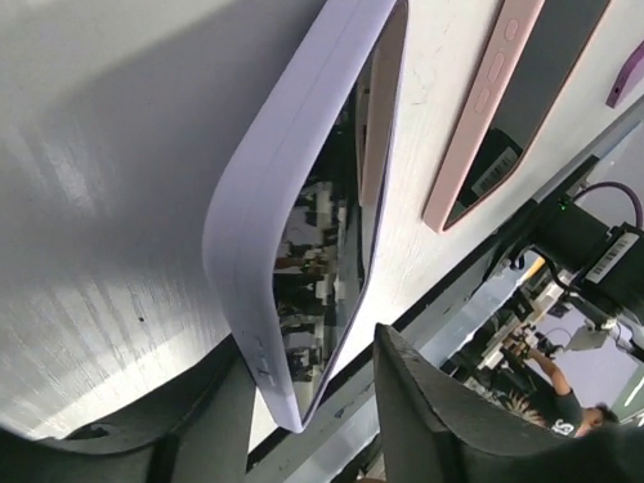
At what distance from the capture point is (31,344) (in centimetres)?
10.4

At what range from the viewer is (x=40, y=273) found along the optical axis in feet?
0.307

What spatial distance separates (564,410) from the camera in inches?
122.14

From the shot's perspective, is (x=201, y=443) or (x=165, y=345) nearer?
(x=201, y=443)

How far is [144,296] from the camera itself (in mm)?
123

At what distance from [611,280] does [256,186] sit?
0.513m

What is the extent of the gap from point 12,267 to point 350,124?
74mm

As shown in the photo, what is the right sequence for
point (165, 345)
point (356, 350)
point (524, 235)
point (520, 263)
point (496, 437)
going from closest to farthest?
point (496, 437)
point (165, 345)
point (356, 350)
point (524, 235)
point (520, 263)

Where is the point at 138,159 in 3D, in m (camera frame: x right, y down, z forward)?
(-0.034, -0.015, 0.094)

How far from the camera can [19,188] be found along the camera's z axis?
3.13 inches

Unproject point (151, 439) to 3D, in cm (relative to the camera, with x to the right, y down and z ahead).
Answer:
(-2.3, 2.7, 6.6)

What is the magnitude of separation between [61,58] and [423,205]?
18.9 cm

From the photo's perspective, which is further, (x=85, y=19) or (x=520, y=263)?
(x=520, y=263)

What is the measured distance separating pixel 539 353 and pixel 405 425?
3.530 metres

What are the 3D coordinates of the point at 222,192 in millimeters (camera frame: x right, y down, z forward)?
(-14, -7, 71)

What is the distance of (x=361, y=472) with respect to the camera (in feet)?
4.011

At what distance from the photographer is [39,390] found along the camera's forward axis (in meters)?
0.116

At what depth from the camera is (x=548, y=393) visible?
3.102m

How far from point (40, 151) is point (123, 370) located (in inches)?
3.09

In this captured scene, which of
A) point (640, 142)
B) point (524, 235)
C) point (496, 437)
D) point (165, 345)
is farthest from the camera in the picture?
point (640, 142)

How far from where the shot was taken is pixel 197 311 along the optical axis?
147 mm
